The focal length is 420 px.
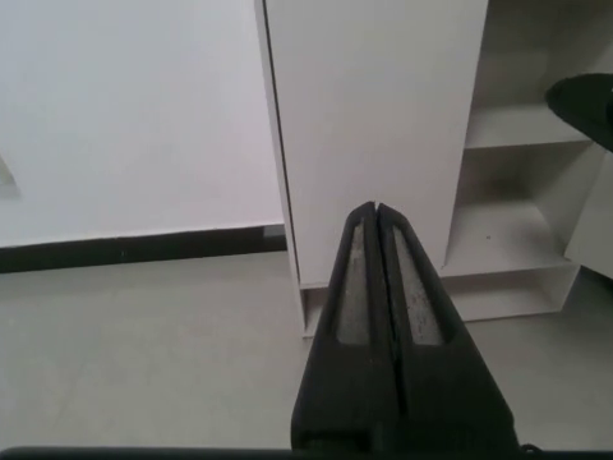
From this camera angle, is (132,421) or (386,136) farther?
(132,421)

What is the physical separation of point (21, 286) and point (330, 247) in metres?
0.599

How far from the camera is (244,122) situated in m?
0.666

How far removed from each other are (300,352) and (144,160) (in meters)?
0.397

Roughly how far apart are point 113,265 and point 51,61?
0.357 m

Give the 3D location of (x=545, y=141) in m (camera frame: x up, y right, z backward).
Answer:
(0.114, 0.307, -0.509)

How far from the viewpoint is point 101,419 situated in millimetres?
591

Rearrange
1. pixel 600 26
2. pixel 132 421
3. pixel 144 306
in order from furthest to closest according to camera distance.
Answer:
pixel 144 306
pixel 132 421
pixel 600 26

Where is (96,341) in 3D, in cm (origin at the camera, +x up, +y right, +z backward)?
(-17.8, -33.2, -68.6)

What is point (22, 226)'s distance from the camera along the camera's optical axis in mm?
759

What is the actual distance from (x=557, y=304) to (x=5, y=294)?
3.137 feet

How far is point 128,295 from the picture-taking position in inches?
29.54

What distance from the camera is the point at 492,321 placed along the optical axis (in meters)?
0.664

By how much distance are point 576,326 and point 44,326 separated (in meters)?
0.881

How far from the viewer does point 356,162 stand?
18.45 inches

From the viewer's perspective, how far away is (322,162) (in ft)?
1.528

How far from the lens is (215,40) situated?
600mm

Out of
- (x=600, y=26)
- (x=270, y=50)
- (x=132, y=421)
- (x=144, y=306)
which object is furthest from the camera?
(x=144, y=306)

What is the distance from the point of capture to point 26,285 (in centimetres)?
78.5

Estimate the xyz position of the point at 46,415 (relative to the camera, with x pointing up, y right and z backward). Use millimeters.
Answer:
(-259, -360, -602)

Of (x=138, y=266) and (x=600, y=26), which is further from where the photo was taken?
(x=138, y=266)

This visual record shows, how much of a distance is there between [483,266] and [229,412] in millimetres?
413

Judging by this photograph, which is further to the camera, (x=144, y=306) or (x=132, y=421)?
(x=144, y=306)
